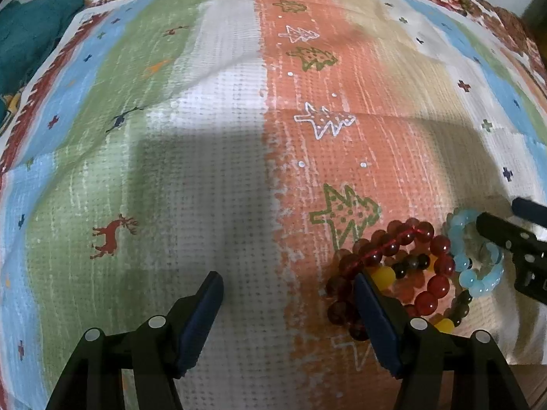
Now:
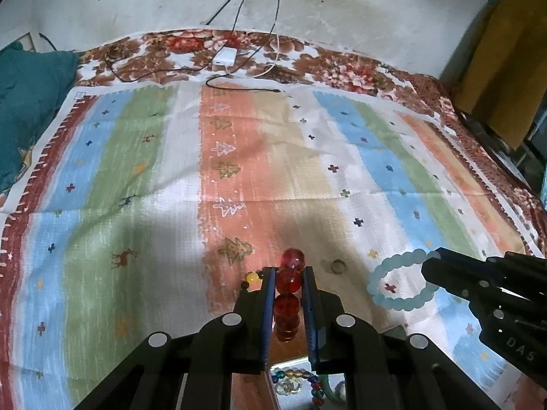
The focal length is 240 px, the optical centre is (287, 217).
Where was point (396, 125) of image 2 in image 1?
[497, 55]
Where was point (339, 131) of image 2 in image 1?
[450, 43]
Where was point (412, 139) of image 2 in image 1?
[516, 76]
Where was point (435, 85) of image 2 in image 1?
[520, 25]
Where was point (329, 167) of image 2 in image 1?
[459, 83]
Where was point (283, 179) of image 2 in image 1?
[406, 88]
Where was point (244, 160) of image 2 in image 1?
[339, 48]
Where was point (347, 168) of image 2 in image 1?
[479, 90]
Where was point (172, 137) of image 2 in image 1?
[211, 23]
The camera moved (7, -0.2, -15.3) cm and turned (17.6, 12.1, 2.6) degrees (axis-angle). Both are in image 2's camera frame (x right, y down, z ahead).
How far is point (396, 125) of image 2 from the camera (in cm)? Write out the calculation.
In image 1: (497, 55)
Lens distortion: too large to triangulate
Depth ≈ 65.6 cm
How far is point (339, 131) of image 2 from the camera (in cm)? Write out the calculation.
In image 1: (450, 43)
Lens distortion: too large to triangulate
Depth ≈ 51.5 cm
